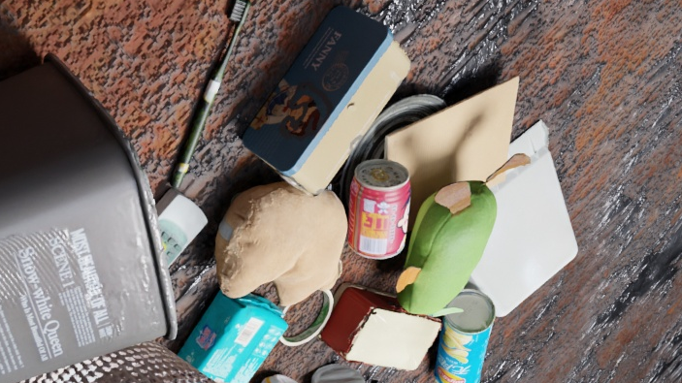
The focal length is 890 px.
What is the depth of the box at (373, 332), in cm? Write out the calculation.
Endpoints: (334, 299), (437, 336)
True size ≈ 14.3 cm
Size in the image = sqrt((437 - 334)^2 + (336 - 299)^2) = 109 px
Depth = focal length * true size / size in the image = 890 * 14.3 / 109 = 116.8 cm
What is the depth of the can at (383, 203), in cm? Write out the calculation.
Endpoints: (381, 158), (376, 260)
True size ≈ 11.2 cm
Size in the image = sqrt((381 - 376)^2 + (260 - 158)^2) = 102 px
Depth = focal length * true size / size in the image = 890 * 11.2 / 102 = 97.7 cm
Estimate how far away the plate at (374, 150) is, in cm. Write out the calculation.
Endpoints: (331, 187), (430, 93)
True size ≈ 15.9 cm
Size in the image = sqrt((430 - 331)^2 + (187 - 93)^2) = 137 px
Depth = focal length * true size / size in the image = 890 * 15.9 / 137 = 103.3 cm
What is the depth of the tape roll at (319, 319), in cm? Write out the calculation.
Endpoints: (332, 292), (283, 344)
True size ≈ 8.7 cm
Size in the image = sqrt((332 - 283)^2 + (344 - 292)^2) = 71 px
Depth = focal length * true size / size in the image = 890 * 8.7 / 71 = 109.1 cm
